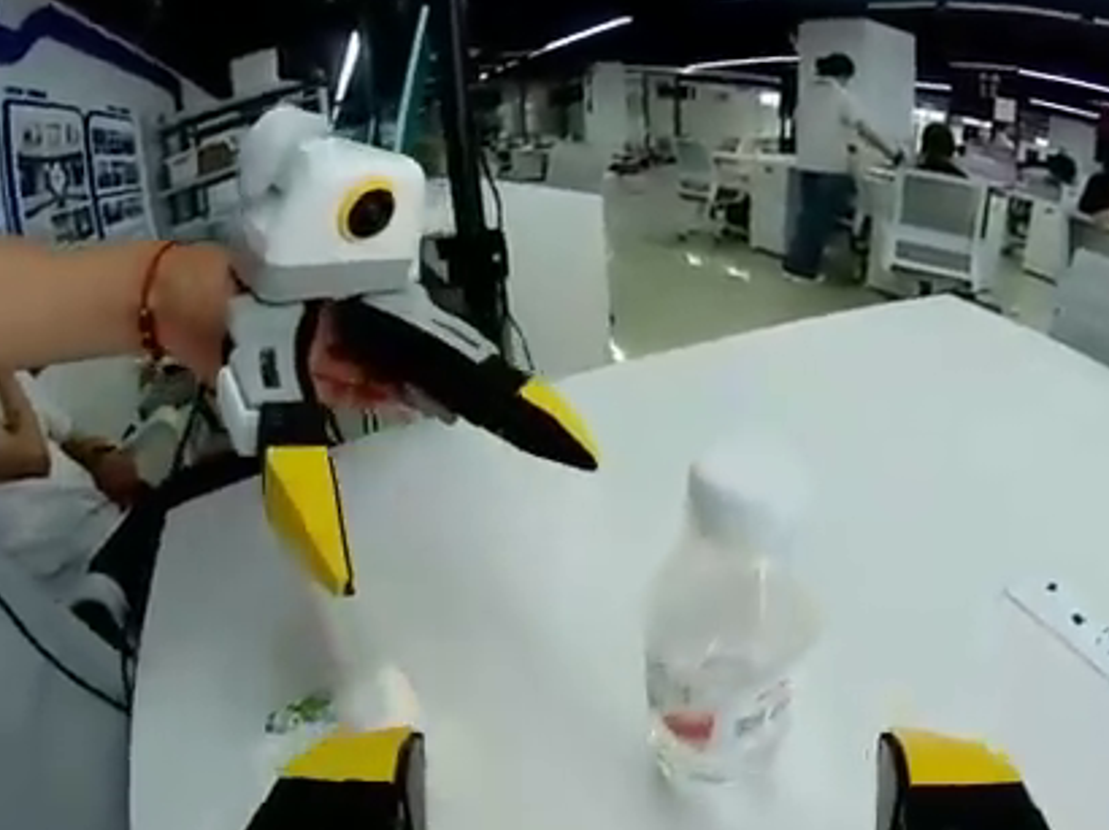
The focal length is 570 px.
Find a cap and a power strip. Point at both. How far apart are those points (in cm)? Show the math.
Cap: at (745, 485), depth ~ 14.5 cm
Power strip: at (1091, 636), depth ~ 28.5 cm
Difference in the image plane ~ 29.6 cm
Depth difference = 28.5 - 14.5 = 14.0 cm
Straight-line distance = sqrt(difference in the image plane**2 + depth difference**2) = sqrt(29.6**2 + 14.0**2) = 32.7 cm
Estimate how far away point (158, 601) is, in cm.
32.9
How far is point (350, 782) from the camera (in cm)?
7.9
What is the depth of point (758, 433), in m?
0.50
